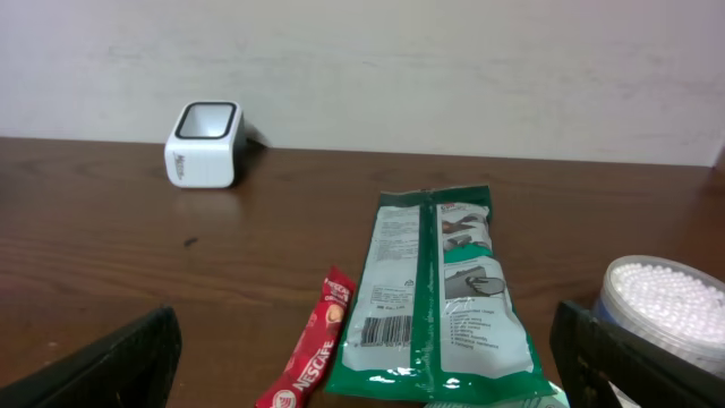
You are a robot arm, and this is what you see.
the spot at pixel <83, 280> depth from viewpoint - 34.4 centimeters
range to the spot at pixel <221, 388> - 25.7 centimeters
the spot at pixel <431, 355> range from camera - 24.4 centimeters
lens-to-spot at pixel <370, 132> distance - 61.1 centimeters
